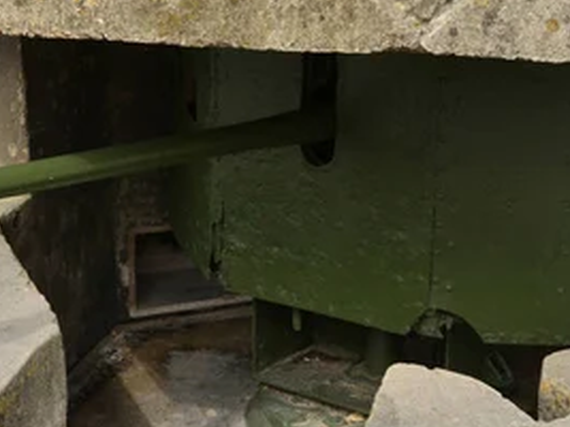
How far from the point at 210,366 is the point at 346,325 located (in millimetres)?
797

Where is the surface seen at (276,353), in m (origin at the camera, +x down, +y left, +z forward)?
(0.51, 0.03, 4.00)

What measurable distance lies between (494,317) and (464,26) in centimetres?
131

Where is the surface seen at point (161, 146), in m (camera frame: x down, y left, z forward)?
(-0.18, 0.33, 2.90)

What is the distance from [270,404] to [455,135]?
1319 millimetres

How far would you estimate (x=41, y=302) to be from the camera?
273 centimetres

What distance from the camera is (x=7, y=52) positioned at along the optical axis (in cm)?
355

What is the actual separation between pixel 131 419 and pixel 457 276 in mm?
1480

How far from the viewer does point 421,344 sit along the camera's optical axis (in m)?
4.03

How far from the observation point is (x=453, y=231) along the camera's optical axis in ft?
10.8

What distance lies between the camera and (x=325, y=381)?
392 centimetres

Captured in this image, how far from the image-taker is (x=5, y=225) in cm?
341

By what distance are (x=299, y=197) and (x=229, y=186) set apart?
258 millimetres

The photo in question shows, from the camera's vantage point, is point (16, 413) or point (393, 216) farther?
point (393, 216)

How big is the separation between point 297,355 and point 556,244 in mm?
1152

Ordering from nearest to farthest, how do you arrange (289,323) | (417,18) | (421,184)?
1. (417,18)
2. (421,184)
3. (289,323)

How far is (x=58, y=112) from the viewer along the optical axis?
154 inches

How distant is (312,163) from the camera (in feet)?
11.5

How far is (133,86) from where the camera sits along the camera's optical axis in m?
4.44

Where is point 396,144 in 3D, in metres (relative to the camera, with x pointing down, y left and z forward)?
(-0.21, -0.33, 3.29)

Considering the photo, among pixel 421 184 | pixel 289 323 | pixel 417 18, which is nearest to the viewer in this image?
pixel 417 18

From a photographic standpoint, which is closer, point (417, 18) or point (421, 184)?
point (417, 18)

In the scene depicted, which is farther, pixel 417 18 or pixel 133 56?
pixel 133 56
